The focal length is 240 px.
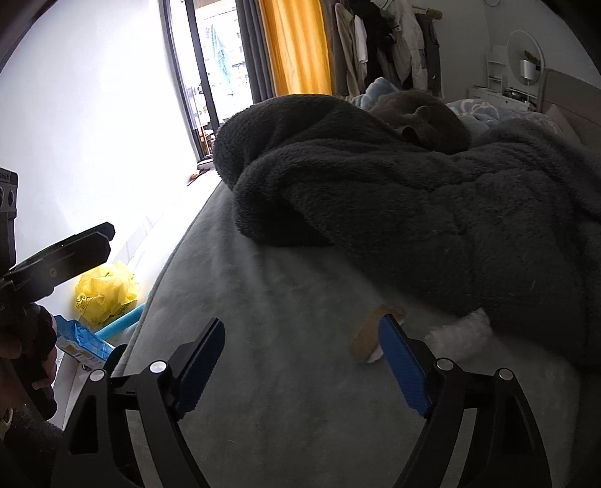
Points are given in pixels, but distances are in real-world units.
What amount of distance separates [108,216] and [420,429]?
1.47 metres

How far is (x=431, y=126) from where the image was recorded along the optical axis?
349 millimetres

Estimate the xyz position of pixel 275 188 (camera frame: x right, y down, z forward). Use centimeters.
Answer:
(-2.5, -5.5, 22.7)

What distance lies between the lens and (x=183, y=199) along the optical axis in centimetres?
162.0

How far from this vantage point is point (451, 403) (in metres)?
0.05

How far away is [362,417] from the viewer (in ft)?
0.42

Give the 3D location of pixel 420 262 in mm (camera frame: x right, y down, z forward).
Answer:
(101, 15, 181)

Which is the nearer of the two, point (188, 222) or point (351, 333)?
point (351, 333)

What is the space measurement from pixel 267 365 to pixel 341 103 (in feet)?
1.07

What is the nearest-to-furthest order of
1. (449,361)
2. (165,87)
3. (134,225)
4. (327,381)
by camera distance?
(449,361) → (327,381) → (134,225) → (165,87)

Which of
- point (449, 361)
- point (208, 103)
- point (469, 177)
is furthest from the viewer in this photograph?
point (208, 103)

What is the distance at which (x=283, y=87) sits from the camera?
1488mm

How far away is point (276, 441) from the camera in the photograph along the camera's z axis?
11.7cm

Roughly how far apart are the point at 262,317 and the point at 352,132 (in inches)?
9.94

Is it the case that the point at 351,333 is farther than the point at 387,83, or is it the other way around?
the point at 387,83

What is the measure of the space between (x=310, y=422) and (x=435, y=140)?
17.09 inches

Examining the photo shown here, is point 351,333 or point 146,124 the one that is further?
point 146,124

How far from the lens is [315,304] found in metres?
0.22

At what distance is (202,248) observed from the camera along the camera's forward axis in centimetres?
31.3

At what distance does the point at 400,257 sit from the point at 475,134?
442mm

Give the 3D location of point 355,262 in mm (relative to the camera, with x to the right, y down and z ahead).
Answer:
(62, 20, 261)

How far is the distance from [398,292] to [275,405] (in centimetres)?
15.4

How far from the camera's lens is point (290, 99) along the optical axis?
28.2 cm
